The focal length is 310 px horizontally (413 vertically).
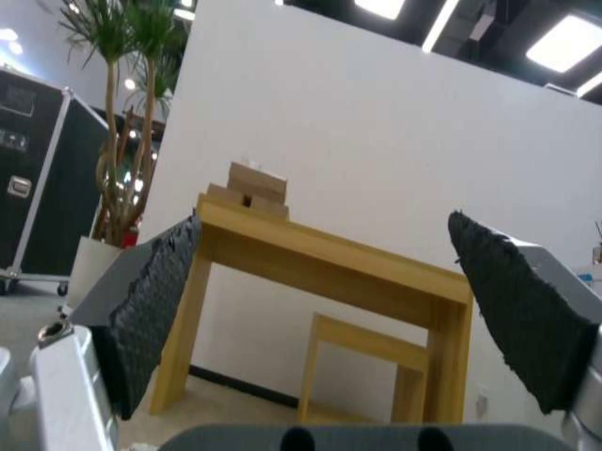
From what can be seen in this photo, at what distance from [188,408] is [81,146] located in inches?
88.20

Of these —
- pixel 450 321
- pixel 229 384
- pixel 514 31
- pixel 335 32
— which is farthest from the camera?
pixel 514 31

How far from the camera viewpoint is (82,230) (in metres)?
2.950

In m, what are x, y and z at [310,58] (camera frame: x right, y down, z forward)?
(0.049, -0.923, 2.252)

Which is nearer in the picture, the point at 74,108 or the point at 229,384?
the point at 229,384

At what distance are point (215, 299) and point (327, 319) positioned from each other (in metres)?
0.839

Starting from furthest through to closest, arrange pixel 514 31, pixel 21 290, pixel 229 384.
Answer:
pixel 514 31 → pixel 21 290 → pixel 229 384

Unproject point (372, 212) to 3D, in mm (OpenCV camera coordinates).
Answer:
(484, -64, 2143)

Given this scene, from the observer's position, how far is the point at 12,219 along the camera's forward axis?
2332mm

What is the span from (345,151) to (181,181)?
1170mm

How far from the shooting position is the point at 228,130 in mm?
2167

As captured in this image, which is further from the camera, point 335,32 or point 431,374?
point 335,32

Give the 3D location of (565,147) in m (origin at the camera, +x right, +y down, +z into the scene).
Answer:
(1.972, -0.432, 2.278)

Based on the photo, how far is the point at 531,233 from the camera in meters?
2.164

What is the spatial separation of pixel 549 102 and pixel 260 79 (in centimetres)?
220.7

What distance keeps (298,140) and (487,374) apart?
1.763 metres

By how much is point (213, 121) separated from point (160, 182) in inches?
19.39

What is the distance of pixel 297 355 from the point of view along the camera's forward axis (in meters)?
1.989

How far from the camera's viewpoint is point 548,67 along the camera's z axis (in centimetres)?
445.1

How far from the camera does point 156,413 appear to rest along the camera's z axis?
52.94 inches

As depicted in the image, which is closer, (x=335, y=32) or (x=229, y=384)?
(x=229, y=384)

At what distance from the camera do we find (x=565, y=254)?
7.073 ft

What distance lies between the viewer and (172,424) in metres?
1.296
